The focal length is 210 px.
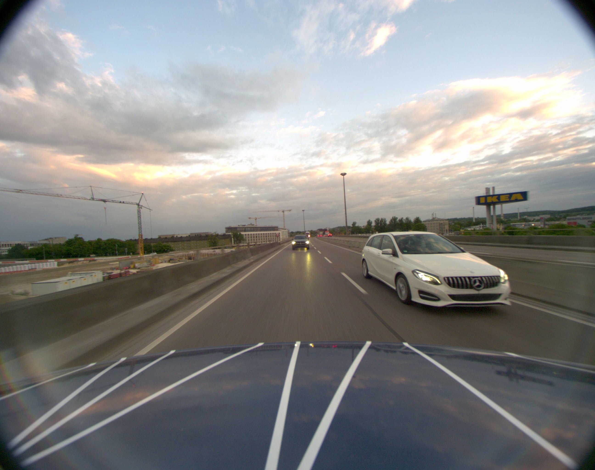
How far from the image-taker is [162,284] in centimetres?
514

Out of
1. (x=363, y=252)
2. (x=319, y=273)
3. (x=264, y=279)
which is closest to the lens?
(x=363, y=252)

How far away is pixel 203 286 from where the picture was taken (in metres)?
6.43

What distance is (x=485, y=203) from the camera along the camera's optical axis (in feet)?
243

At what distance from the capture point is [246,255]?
42.1 feet

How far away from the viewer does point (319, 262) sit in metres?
12.6

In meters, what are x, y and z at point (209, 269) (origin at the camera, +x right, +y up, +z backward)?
(-3.27, -1.16, -7.61)

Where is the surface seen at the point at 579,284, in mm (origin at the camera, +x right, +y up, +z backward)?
(5635, -948, -4189)

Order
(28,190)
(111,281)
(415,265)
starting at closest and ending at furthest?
(415,265)
(111,281)
(28,190)

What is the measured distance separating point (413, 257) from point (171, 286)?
6.45 m

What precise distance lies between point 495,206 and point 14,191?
539 ft

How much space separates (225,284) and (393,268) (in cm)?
543

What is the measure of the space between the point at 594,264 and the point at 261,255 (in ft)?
53.0

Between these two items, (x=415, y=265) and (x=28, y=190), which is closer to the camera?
(x=415, y=265)

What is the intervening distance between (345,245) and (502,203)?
84.7 m

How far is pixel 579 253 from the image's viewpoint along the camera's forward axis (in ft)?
35.4

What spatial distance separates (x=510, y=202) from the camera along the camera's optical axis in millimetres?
73926

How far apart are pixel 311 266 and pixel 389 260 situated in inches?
217

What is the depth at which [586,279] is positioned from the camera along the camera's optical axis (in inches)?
162

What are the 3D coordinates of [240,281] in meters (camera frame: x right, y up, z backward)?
(-2.22, -1.67, -7.98)

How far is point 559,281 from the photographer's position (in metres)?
4.53

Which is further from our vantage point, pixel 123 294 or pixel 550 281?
pixel 550 281

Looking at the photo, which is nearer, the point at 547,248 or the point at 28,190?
the point at 547,248
